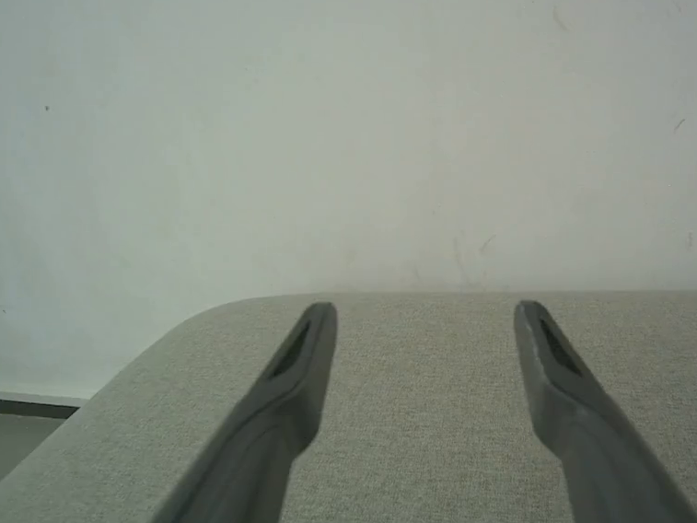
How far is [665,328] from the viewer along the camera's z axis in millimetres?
296

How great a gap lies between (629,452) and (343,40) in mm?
484

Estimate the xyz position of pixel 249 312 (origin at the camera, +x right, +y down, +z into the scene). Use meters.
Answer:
(-0.102, 0.054, 0.512)

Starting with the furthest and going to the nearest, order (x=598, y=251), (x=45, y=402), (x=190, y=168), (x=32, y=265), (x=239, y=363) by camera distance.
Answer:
(x=45, y=402) > (x=32, y=265) > (x=190, y=168) > (x=598, y=251) > (x=239, y=363)

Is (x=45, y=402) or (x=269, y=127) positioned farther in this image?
(x=45, y=402)

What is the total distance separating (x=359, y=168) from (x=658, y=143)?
33.3cm

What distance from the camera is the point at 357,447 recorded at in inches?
11.16

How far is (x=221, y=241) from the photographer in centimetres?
67.7

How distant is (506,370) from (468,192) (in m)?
0.26

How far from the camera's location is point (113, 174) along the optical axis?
2.173ft

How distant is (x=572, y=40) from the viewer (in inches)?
15.42

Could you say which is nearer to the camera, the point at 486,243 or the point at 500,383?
the point at 500,383

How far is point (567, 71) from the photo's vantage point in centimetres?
40.8

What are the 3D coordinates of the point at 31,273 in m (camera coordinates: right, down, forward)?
(-0.504, 0.018, 0.825)

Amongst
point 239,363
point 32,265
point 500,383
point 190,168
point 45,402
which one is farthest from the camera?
point 45,402

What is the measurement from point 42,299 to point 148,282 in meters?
0.23

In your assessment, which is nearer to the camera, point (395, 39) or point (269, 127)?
point (395, 39)

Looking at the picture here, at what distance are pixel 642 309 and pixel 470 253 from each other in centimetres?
25.1

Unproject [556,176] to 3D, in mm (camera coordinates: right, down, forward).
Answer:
(229, -95, 468)

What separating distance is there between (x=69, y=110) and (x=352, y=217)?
1.249 feet

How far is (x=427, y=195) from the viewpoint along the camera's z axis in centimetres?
53.4

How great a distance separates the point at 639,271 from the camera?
0.49m

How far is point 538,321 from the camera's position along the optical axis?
9.2 centimetres
